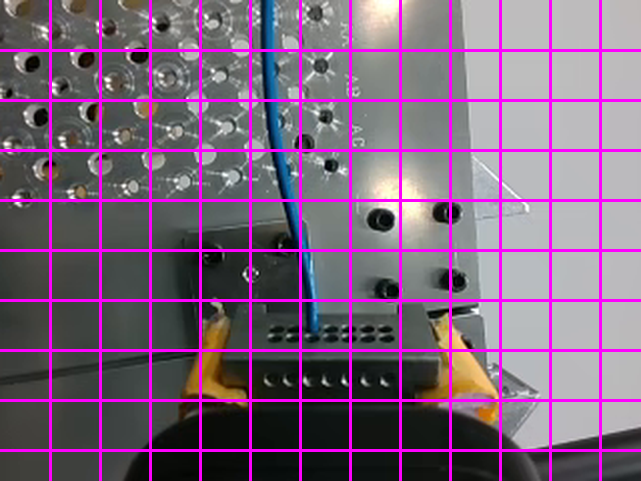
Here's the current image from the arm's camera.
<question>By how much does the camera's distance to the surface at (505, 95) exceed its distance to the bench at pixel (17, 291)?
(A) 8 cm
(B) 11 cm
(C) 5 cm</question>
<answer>(C)</answer>
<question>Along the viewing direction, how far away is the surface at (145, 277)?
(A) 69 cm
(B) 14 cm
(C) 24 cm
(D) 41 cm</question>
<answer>(C)</answer>
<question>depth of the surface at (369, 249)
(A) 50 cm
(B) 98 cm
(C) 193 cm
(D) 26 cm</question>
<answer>(D)</answer>
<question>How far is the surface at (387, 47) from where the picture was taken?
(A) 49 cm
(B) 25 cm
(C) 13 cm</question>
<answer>(B)</answer>
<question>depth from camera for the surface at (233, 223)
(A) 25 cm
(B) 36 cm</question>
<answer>(A)</answer>
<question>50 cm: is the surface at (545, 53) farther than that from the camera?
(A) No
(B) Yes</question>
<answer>(A)</answer>
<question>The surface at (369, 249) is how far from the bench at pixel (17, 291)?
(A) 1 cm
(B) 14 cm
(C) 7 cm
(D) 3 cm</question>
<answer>(B)</answer>
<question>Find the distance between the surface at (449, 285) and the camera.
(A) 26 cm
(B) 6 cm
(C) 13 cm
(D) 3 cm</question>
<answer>(A)</answer>
